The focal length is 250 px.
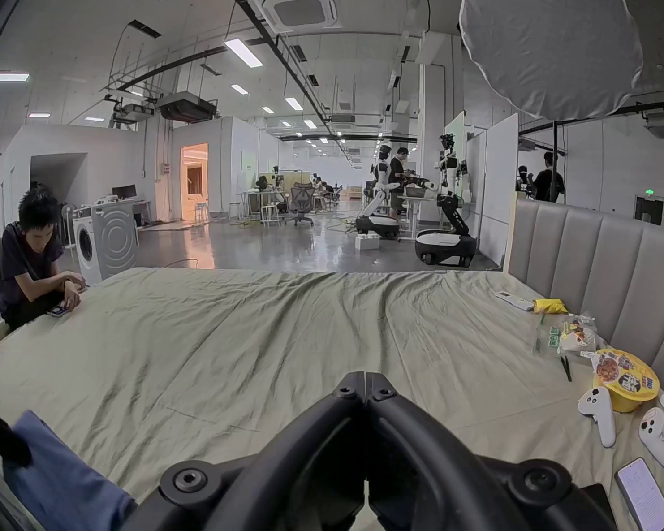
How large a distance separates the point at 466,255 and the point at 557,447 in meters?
2.66

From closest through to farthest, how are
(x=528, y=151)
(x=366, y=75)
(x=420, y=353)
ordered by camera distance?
(x=420, y=353) → (x=366, y=75) → (x=528, y=151)

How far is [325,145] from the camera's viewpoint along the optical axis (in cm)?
652.7

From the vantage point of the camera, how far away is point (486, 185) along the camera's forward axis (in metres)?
2.86

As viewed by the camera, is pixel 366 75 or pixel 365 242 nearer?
pixel 365 242

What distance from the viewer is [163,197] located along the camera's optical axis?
6.34 metres

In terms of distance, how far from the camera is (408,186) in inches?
151.40

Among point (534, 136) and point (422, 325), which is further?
point (534, 136)

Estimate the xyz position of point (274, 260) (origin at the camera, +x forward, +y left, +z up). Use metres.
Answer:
(3.250, 0.740, 0.069)

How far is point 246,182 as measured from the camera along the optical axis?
7.12 metres

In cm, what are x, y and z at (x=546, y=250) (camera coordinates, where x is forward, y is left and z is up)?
(69.9, -77.3, 5.6)

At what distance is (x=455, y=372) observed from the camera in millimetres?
444

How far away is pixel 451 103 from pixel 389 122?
2.08 metres

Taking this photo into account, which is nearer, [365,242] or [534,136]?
[365,242]

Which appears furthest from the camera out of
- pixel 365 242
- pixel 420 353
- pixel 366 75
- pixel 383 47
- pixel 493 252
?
pixel 366 75

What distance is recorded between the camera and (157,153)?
19.096 ft

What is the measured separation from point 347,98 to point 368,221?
5146 millimetres

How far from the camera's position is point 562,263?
0.61 m

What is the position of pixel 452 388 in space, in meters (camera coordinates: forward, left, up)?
(0.402, -0.219, -0.233)

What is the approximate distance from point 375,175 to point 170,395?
13.282ft

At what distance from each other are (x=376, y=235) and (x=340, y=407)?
3.65 m

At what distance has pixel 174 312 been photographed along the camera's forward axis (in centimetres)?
69.7

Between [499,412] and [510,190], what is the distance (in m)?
2.63
